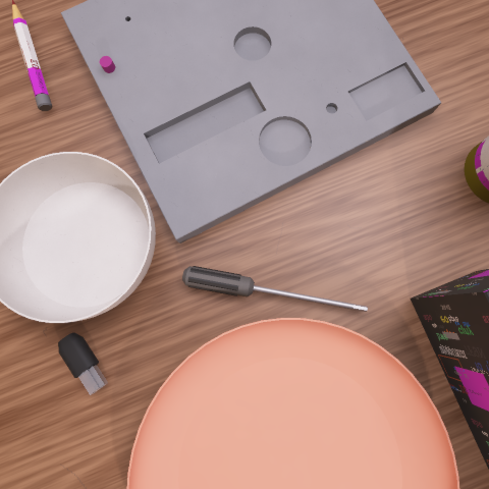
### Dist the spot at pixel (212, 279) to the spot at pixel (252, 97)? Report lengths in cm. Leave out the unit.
14.2

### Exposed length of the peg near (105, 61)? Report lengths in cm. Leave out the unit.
0.8

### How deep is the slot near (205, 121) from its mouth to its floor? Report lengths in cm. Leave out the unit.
0.8

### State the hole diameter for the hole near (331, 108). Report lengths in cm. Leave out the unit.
0.8

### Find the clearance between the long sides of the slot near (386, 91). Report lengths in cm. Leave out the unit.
2.7

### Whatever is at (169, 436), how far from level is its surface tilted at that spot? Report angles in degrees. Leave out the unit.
23

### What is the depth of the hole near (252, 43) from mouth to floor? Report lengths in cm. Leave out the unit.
0.7

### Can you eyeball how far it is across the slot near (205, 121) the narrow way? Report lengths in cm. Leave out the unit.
2.6

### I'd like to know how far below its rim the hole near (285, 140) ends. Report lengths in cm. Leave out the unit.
0.5

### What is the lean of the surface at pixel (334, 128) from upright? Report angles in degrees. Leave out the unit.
90

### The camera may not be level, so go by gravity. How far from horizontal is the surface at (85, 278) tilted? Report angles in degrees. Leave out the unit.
0

